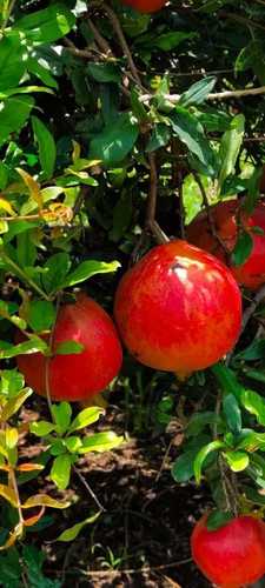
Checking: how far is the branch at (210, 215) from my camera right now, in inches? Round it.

40 in

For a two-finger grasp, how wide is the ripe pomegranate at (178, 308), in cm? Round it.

9 cm

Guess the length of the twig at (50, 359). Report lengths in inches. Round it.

3 in

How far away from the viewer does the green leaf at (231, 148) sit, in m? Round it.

0.97 m

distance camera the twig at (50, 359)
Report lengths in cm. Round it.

92 cm

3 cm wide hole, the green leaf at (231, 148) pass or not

yes

